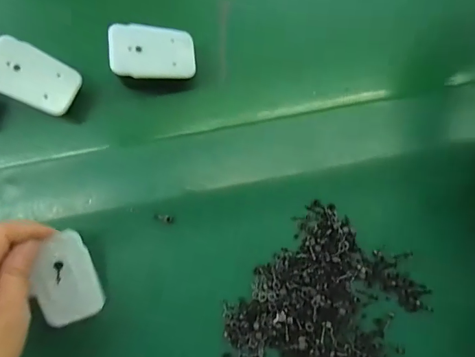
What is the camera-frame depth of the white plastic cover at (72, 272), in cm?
29.6
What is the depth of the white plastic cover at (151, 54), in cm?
31.8
